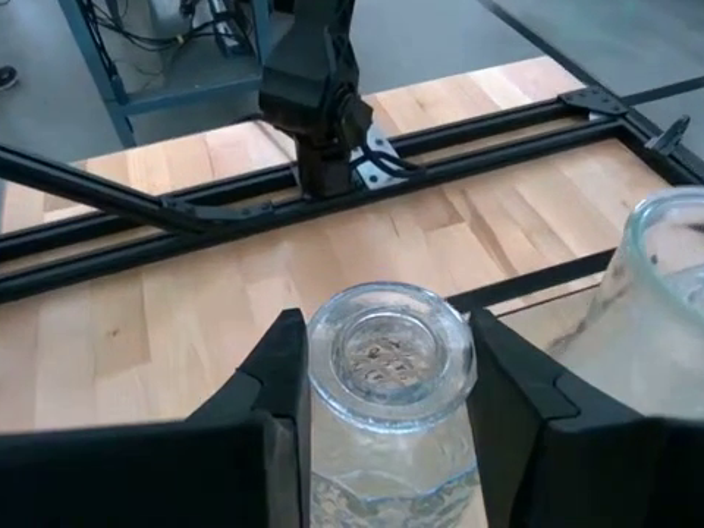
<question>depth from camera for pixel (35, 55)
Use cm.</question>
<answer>219.9</answer>
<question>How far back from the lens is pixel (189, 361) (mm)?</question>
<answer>400</answer>
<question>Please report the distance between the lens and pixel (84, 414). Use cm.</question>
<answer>37.1</answer>
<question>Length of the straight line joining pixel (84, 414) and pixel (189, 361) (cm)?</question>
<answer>8.9</answer>
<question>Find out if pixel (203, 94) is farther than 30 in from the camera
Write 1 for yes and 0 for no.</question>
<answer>1</answer>
